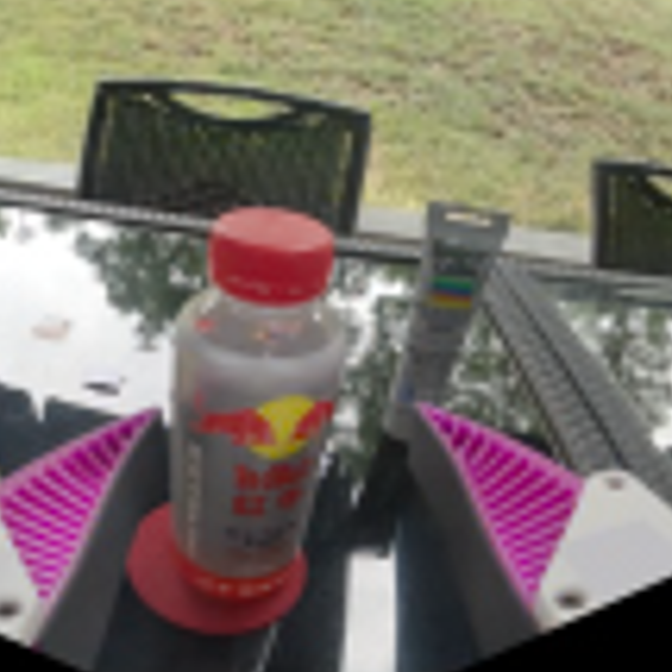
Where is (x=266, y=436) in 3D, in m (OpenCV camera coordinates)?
(-0.022, 0.034, 0.179)

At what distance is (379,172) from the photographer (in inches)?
97.19

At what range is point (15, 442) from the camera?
0.294 meters

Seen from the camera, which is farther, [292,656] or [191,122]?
[191,122]

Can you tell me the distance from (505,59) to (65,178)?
8.766 ft

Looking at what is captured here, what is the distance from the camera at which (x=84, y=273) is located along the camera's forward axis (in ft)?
1.628

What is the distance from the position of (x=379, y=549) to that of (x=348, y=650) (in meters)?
0.070

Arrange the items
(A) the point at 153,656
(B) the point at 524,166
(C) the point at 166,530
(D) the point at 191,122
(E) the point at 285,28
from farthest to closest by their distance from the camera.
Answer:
(E) the point at 285,28 → (B) the point at 524,166 → (D) the point at 191,122 → (C) the point at 166,530 → (A) the point at 153,656

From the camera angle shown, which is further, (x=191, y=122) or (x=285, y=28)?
(x=285, y=28)

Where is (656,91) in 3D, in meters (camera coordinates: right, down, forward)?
(2.290, -1.502, 3.051)

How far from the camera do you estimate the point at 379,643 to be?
237 millimetres

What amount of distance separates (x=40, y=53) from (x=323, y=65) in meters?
1.734

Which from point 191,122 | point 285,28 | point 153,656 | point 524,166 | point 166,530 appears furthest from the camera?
point 285,28

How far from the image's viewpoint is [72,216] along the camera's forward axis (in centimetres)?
60.5

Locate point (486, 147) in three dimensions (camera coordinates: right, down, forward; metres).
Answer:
(0.795, -0.925, 2.634)

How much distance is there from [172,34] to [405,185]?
172.0 centimetres

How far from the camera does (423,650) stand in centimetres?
23.4

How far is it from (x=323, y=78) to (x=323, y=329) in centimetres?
292.1

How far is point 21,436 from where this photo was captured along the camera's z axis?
0.301m

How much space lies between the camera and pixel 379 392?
41.9 cm

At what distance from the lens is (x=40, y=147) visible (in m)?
2.281

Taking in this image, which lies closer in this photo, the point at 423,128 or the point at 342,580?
the point at 342,580

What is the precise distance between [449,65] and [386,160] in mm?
944
